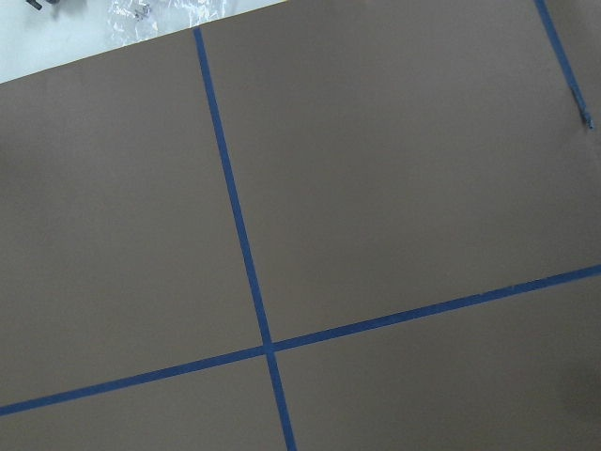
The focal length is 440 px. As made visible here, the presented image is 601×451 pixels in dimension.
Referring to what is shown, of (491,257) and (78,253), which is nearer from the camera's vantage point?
(491,257)

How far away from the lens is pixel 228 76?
0.522 m

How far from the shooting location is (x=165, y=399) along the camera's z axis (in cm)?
47.7

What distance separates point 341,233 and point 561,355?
25.7 centimetres

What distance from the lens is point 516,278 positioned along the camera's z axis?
46.0 centimetres

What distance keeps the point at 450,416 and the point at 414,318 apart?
4.10 inches

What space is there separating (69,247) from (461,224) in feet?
1.471

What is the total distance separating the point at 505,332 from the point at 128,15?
0.663m

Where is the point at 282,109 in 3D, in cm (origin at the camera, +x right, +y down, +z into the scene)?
(-2.2, -13.9, 51.1)

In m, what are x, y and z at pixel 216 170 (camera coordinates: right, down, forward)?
(-0.098, -0.067, 0.508)

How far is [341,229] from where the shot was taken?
0.485 meters

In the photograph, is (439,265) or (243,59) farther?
(243,59)

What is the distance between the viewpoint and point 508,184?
0.474 meters

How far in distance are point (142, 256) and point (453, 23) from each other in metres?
0.450

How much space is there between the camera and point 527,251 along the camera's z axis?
46.2cm

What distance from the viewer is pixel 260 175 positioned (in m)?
0.502

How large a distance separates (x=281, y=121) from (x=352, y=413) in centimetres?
33.1

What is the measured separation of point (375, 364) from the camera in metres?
0.461

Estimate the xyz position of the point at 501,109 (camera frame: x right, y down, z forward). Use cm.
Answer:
(22.4, -13.2, 48.6)

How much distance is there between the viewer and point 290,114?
20.02 inches
